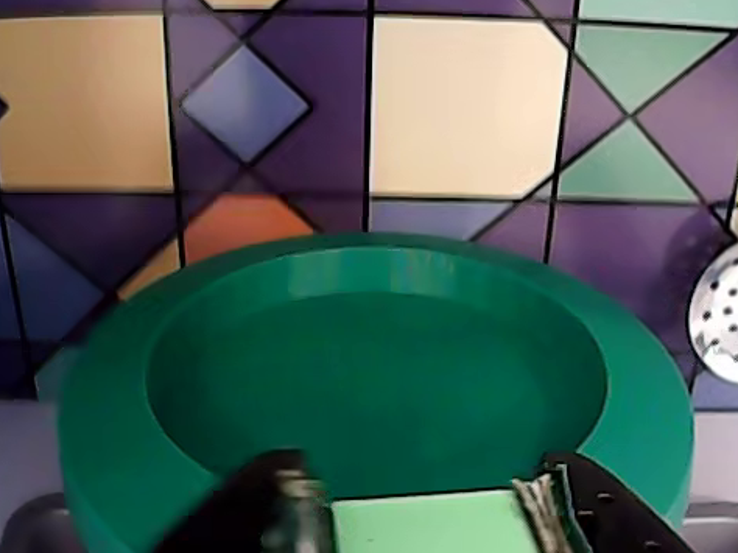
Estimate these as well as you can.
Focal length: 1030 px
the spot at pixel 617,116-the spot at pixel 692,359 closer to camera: spot at pixel 617,116
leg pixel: No leg in view.
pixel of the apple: No apple in this image.
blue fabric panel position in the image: Not found.
